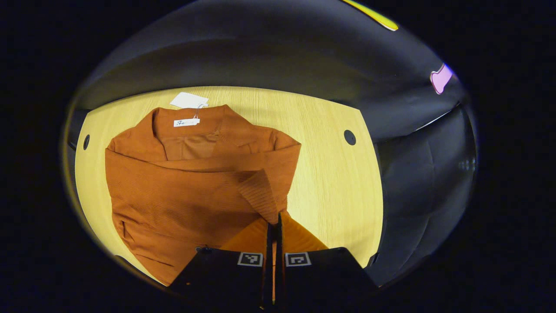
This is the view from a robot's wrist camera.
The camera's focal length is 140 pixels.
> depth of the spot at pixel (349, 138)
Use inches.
15.4 in
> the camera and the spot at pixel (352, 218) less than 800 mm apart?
Yes
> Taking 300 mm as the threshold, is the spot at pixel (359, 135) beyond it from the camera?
Yes
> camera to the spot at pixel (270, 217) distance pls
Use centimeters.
13.1 cm
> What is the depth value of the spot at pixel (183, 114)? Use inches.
9.2 in
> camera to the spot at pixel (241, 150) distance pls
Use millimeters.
262 mm
